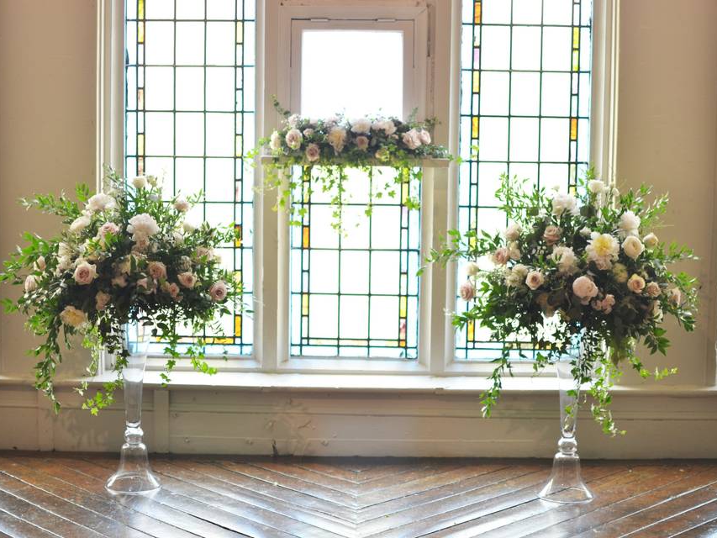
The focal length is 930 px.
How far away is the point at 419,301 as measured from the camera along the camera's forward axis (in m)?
4.94

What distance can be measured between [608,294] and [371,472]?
1.53 m

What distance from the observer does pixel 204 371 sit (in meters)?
4.12

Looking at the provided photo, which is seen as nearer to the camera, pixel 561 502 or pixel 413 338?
pixel 561 502

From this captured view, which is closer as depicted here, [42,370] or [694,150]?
[42,370]

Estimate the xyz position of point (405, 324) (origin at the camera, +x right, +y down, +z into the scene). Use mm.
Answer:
(254, 297, 5016)

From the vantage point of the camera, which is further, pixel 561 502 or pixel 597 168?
pixel 597 168

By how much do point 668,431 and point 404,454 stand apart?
1.35 m

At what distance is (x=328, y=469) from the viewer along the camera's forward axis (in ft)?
15.0

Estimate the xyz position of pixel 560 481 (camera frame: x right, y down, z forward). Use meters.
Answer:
(0.89, 0.94, 4.11)

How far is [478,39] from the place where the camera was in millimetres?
4899

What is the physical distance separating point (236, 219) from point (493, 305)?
5.49 ft

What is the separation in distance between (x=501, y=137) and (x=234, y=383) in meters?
1.89

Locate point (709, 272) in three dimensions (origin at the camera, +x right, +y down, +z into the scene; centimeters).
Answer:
(176, 2, 466)

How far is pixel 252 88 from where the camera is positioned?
4922 mm

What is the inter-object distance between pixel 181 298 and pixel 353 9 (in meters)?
1.88

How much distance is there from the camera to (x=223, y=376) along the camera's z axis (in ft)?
15.9

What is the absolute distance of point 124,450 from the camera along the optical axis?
13.7 feet

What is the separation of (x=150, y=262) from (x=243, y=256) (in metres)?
1.15

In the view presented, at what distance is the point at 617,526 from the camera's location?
3747mm

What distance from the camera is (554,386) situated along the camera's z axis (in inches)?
187
